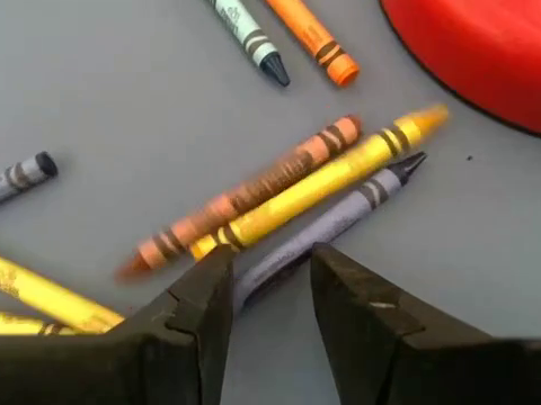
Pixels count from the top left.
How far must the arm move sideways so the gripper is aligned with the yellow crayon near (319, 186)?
Right by 1.4 cm.
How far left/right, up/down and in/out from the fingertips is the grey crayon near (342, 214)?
Right by 2.1 cm, up by 1.2 cm, forward by 1.0 cm.
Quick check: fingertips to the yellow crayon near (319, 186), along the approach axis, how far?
1.1 cm.
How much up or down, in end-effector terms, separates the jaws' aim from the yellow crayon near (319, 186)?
Up by 2.0 cm.
